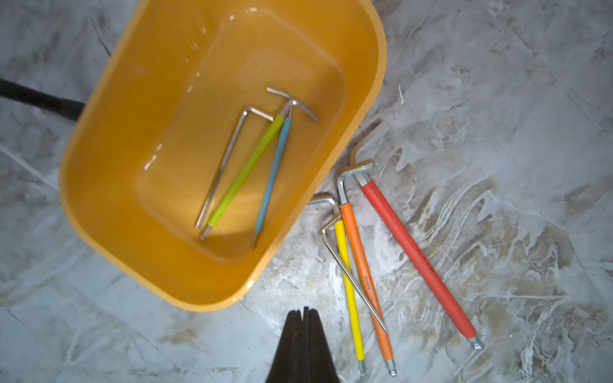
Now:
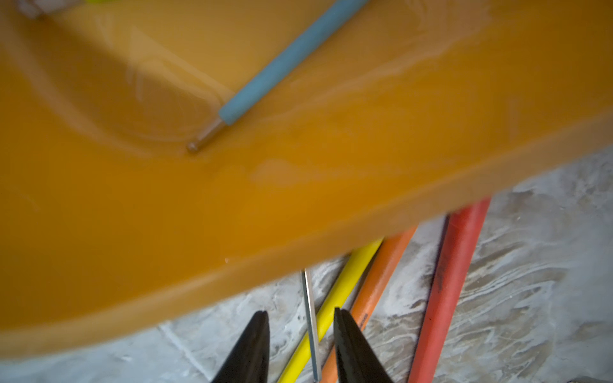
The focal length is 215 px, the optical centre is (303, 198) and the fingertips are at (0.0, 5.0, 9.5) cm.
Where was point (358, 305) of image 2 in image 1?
[359, 274]
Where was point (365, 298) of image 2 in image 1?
[361, 271]
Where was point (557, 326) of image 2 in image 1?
[539, 212]
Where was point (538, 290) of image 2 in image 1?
[483, 201]
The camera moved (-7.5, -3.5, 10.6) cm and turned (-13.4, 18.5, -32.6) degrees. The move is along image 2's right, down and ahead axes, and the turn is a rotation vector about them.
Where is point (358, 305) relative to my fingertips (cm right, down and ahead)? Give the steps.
Same point in image 1: (359, 274)
Lens distortion: small
Without the rotation = (359, 274) rotated by (13.4, -18.5, 32.6) degrees = (258, 221)
Disparity in x = 258 - 358 = -100 px
Pixels from centre = 258 - 303 = -45 px
Depth = (focal length * move right - pixels from centre * move ahead) / disparity = (215 * (-7.5) - (-45) * 10.6) / (-100) = (-1612.5 - (-477)) / (-100) = -1135.5 / (-100) = 11.4 cm
Right of the camera: about 2.9 cm
Down from the camera: about 5.3 cm
Offset = (right, down, depth) - fingertips = (2.9, 5.3, 11.4) - (0.0, 5.0, 9.5) = (2.9, 0.3, 1.9) cm
Between the fingers? maybe
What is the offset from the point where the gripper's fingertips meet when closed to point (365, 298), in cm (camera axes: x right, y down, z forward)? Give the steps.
Same point in image 1: (361, 271)
Lens distortion: small
Without the rotation = (361, 271) rotated by (13.4, -18.5, 32.6) degrees = (261, 219)
Disparity in x = 261 - 365 = -104 px
Pixels from centre = 261 - 303 = -42 px
Depth = (focal length * move right - pixels from centre * move ahead) / disparity = (215 * (-7.5) - (-42) * 10.6) / (-104) = (-1612.5 - (-445.2)) / (-104) = -1167.3 / (-104) = 11.2 cm
Right of the camera: about 3.3 cm
Down from the camera: about 4.9 cm
Offset = (right, down, depth) - fingertips = (3.3, 4.9, 11.2) - (0.0, 5.0, 9.5) = (3.3, -0.1, 1.7) cm
Between the fingers? no
